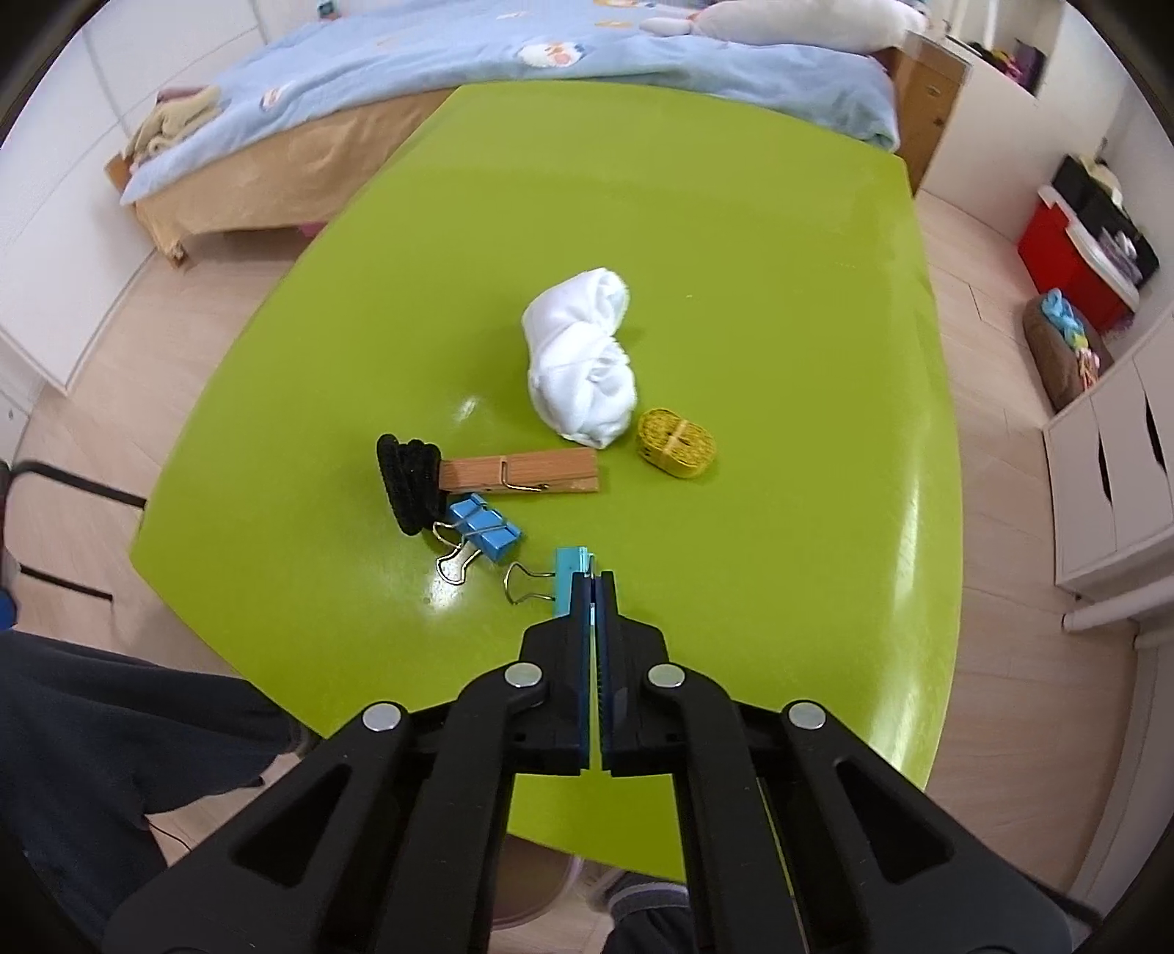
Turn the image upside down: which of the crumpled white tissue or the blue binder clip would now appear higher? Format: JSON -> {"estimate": "the blue binder clip"}
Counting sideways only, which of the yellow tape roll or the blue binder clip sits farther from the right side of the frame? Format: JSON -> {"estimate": "the blue binder clip"}
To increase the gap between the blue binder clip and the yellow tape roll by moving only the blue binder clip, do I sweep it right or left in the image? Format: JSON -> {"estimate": "left"}
